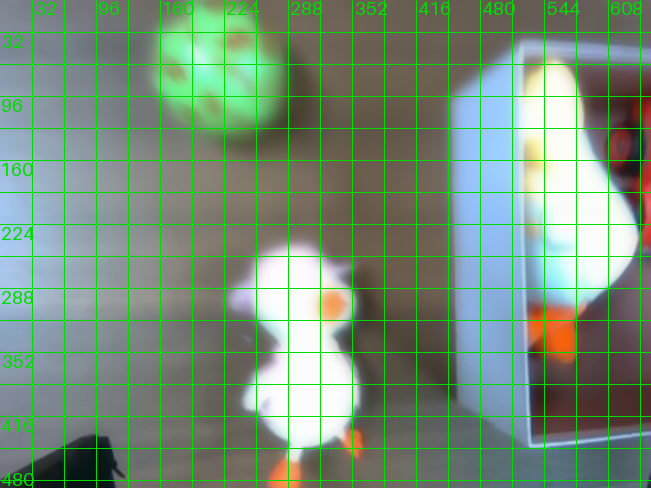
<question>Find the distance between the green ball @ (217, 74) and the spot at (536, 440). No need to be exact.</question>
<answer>approximately 23 cm</answer>
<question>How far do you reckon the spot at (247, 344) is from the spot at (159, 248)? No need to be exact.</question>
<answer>approximately 7 cm</answer>
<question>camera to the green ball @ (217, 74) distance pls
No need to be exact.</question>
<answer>approximately 27 cm</answer>
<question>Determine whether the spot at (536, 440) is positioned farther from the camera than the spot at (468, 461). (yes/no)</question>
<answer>no</answer>
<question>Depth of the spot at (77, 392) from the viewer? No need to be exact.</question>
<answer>approximately 31 cm</answer>
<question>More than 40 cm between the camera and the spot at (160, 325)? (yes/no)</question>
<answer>no</answer>
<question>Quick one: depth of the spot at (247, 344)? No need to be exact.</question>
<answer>approximately 33 cm</answer>
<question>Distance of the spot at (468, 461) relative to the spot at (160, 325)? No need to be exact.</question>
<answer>approximately 20 cm</answer>
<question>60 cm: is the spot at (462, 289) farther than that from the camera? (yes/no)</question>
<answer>no</answer>
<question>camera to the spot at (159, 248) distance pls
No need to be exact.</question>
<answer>approximately 32 cm</answer>
